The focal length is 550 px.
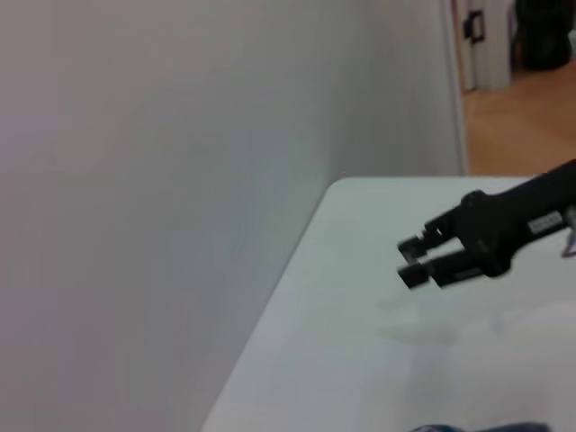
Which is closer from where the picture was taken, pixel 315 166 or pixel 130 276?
pixel 130 276

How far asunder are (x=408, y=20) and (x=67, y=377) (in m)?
0.819

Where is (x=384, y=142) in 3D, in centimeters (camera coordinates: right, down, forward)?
(16.7, -12.4, 89.4)

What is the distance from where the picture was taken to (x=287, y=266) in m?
0.627

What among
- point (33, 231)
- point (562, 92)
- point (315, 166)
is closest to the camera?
point (33, 231)

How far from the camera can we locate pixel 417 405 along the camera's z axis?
457mm

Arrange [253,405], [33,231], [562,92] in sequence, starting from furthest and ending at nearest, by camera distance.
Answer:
[562,92] → [253,405] → [33,231]

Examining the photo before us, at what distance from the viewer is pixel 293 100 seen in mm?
616

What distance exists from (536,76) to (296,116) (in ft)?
5.229

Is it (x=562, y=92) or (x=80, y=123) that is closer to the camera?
(x=80, y=123)

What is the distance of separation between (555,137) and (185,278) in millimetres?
1496

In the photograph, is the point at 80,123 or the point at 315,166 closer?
the point at 80,123

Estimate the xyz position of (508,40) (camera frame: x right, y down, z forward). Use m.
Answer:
(0.738, -0.585, 1.811)

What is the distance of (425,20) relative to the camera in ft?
3.418

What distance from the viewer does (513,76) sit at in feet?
6.398

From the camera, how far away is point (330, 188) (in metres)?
0.710

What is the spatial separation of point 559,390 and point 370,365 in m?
0.152

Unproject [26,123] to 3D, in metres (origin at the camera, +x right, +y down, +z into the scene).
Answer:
(-0.153, -0.057, 0.331)

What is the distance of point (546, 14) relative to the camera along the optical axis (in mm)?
1751

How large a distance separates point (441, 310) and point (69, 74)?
374 millimetres

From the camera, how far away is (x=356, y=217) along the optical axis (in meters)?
0.653

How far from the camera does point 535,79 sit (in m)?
1.891

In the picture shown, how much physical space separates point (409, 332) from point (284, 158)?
8.98 inches
